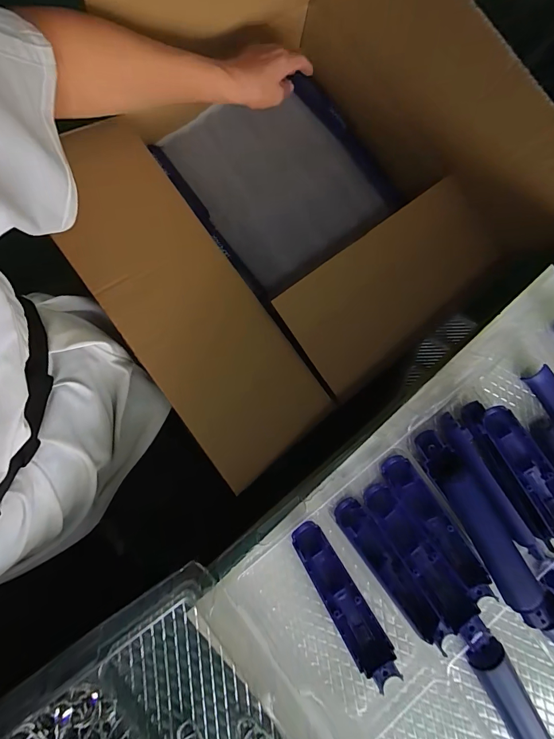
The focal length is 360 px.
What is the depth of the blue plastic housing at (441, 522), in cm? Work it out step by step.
Edge pixels: (387, 458), (487, 596)
True size: about 17.6 cm
Size in pixels = sqrt((487 - 387)^2 + (596 - 458)^2) = 170 px
Distance = focal length * true size / size in pixels = 360 * 17.6 / 170 = 37.3 cm
